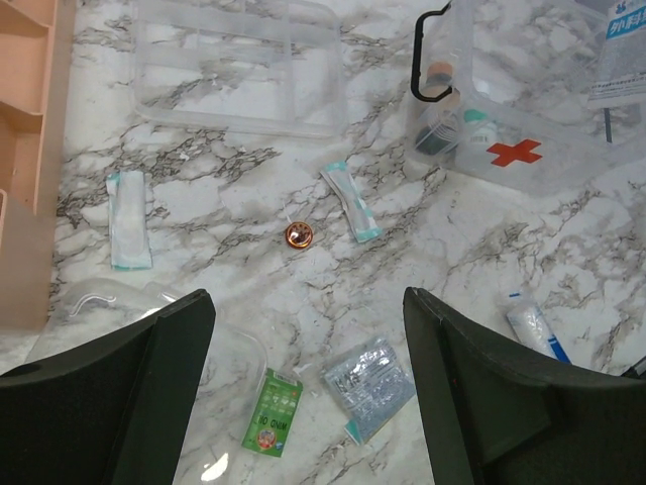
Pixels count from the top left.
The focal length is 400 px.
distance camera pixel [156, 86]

About 37.6 centimeters.

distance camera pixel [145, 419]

About 9.3 centimeters.

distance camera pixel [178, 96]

About 38.0 centimeters.

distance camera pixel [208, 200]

About 36.6 centimeters.

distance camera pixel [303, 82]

About 42.6 centimeters.

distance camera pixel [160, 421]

About 10.2 centimeters.

